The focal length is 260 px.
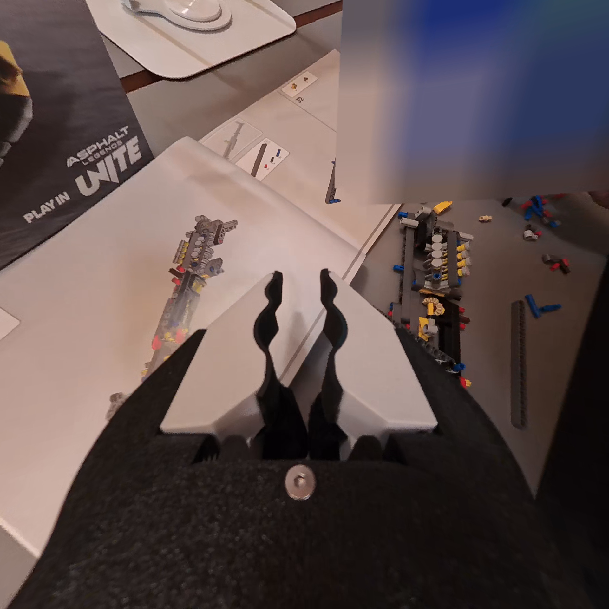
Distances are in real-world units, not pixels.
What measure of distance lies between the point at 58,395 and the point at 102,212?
5.22 inches

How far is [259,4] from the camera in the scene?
346mm

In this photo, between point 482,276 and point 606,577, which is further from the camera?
point 482,276

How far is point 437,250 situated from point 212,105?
270mm

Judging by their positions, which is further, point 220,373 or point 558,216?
point 558,216

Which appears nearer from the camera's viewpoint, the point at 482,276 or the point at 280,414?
the point at 280,414

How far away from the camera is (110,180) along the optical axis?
0.645ft

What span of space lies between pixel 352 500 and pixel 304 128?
0.326m

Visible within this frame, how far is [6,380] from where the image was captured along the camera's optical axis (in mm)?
153

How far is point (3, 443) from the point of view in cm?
14.3

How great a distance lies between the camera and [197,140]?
0.813 ft

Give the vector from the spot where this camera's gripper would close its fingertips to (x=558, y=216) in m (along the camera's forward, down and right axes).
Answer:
(0.169, -0.097, 0.320)

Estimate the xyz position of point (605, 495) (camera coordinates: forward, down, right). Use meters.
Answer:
(0.184, 0.138, 0.217)

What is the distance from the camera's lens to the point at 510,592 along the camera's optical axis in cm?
3.8

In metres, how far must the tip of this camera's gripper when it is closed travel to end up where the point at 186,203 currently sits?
0.131

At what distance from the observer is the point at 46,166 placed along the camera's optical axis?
6.27 inches

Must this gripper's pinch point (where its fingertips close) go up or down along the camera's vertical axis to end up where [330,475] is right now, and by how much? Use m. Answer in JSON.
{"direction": "down", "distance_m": 0.048}

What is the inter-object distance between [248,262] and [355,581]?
18.5cm

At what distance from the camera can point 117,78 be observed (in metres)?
0.164

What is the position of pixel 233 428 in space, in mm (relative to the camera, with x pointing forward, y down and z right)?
(64, 31, -18)

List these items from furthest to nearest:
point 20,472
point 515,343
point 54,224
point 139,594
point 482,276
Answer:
point 482,276 > point 515,343 > point 54,224 > point 20,472 > point 139,594

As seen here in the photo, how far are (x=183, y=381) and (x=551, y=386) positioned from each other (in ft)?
1.011

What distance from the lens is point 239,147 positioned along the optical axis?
25.0 centimetres

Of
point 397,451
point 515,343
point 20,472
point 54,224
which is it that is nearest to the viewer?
point 397,451

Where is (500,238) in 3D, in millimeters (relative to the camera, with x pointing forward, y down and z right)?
(287, -75, 220)

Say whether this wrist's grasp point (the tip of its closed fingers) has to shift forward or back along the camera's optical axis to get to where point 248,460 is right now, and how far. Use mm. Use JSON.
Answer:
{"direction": "back", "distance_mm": 97}

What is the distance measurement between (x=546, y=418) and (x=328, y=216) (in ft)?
0.855
